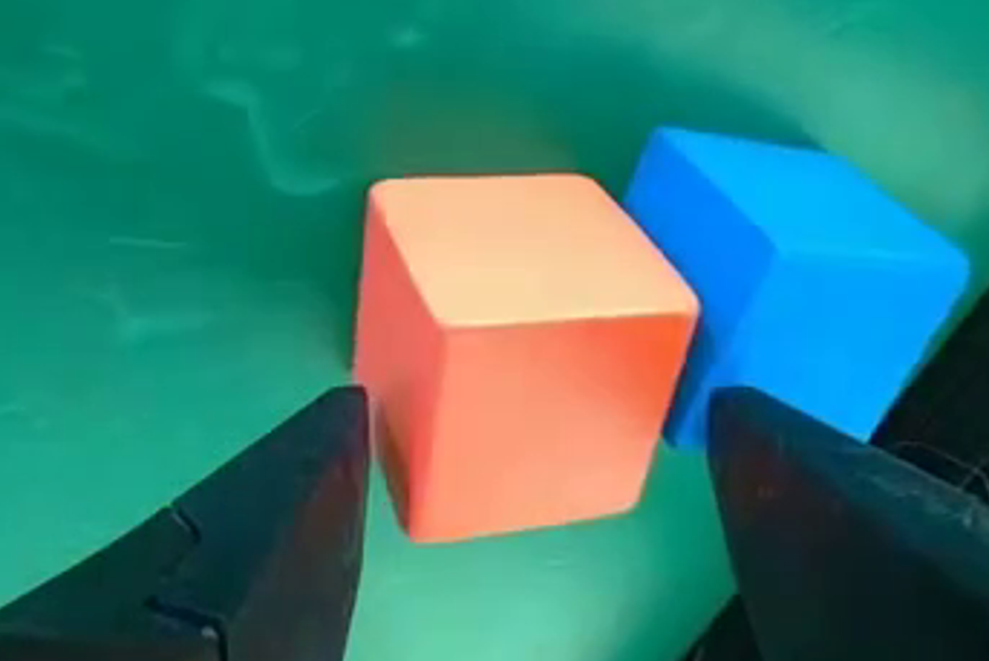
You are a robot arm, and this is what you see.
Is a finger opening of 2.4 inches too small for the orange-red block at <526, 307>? no
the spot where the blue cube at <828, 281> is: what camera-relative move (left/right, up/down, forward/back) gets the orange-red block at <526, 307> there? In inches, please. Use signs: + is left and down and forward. [-1.3, -0.1, +0.3]
